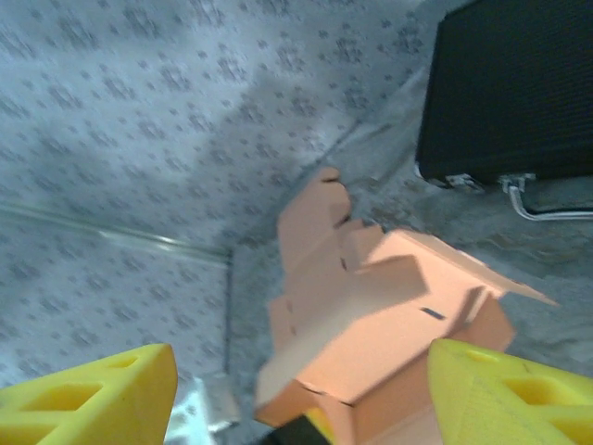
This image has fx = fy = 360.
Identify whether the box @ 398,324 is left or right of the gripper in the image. right
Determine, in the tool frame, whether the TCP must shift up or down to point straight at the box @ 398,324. down
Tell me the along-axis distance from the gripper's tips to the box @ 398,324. ~5.8 inches
